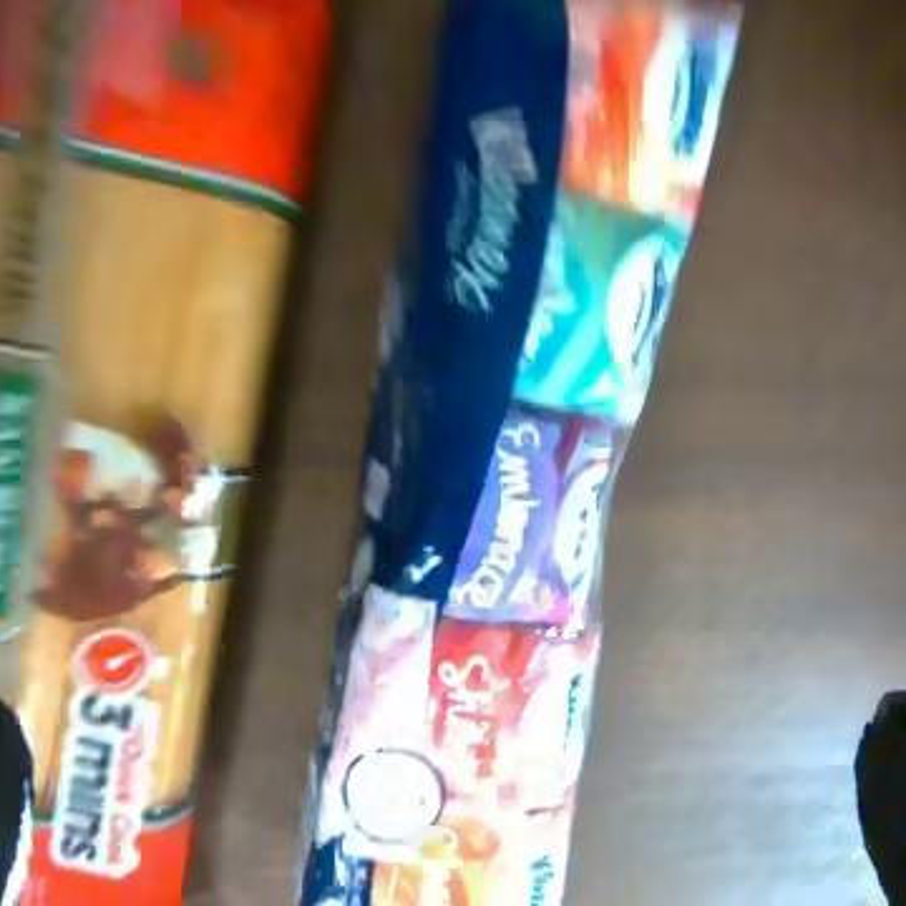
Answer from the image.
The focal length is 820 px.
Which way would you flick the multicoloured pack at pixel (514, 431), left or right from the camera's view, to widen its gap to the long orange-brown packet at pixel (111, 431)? Right.
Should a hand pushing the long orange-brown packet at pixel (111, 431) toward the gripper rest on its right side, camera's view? No.
